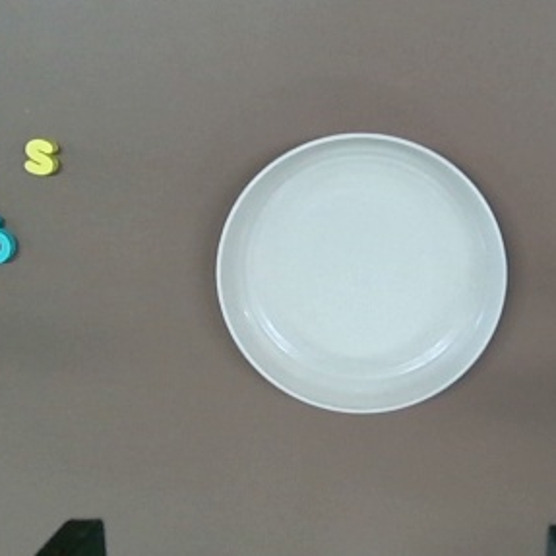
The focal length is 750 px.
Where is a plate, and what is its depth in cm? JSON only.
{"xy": [363, 260], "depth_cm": 53.2}
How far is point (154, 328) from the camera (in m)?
0.552
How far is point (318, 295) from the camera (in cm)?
53.8
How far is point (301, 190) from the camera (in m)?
0.517
